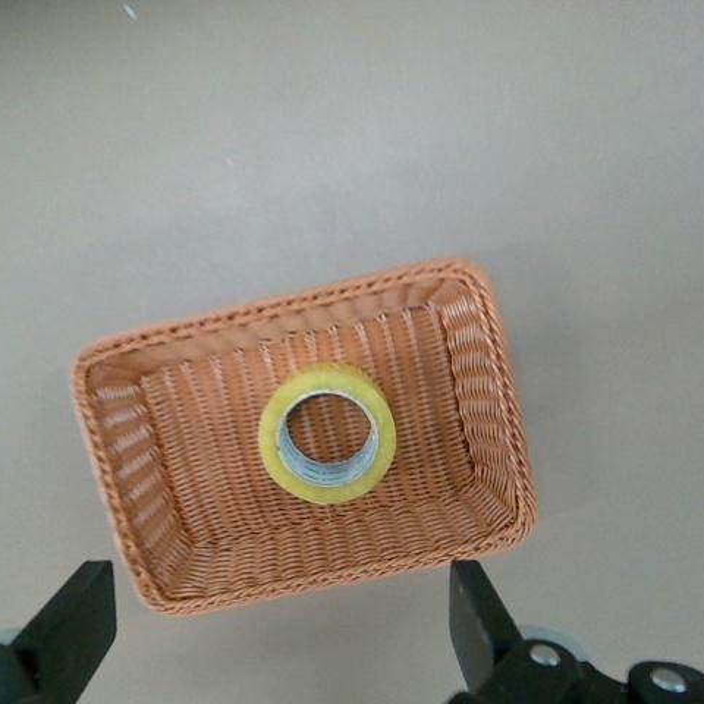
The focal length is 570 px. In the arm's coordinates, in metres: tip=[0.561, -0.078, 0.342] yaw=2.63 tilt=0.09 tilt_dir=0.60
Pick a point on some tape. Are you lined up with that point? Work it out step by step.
Tape: at (320, 483)
Spot straight below the gripper: (322, 372)
Offset right in the image ≈ -0.004 m
Offset up in the image ≈ -0.092 m
Image right, in the arm's axes = (cos(yaw), sin(yaw)) = (cos(2.63), sin(2.63)) = (-0.872, 0.490)
Image up, in the arm's axes = (-sin(yaw), cos(yaw)) = (-0.490, -0.872)
Move = offset right × image right + offset up × image up = -0.004 × (-0.872, 0.490) + (-0.092) × (-0.490, -0.872) = (0.049, 0.078) m
New position = tip + move = (0.561, -0.078) + (0.049, 0.078) = (0.610, 0.000) m
Distance to move = √(0.049² + 0.078²) = 0.092 m
Lined up (within 0.02 m)? 0.092 ≥ 0.02, so no
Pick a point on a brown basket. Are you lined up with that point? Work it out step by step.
Brown basket: at (170, 396)
Spot straight below the gripper: (322, 372)
Offset right in the image ≈ -0.139 m
Offset up in the image ≈ -0.029 m
Image right, in the arm's axes = (cos(yaw), sin(yaw)) = (cos(2.63), sin(2.63)) = (-0.872, 0.490)
Image up, in the arm's axes = (-sin(yaw), cos(yaw)) = (-0.490, -0.872)
Move = offset right × image right + offset up × image up = -0.139 × (-0.872, 0.490) + (-0.029) × (-0.490, -0.872) = (0.135, -0.043) m
New position = tip + move = (0.561, -0.078) + (0.135, -0.043) = (0.696, -0.121) m
Distance to move = √(0.135² + (-0.043)²) = 0.142 m
Lined up (within 0.02 m)? 0.142 ≥ 0.02, so no
